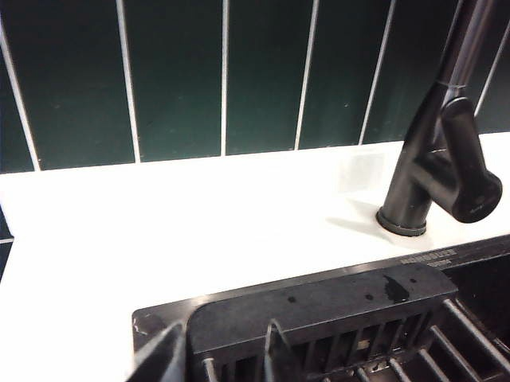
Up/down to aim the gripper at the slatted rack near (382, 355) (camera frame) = down
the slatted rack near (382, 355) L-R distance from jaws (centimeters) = right: 10.9
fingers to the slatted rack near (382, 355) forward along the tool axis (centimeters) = 13.7
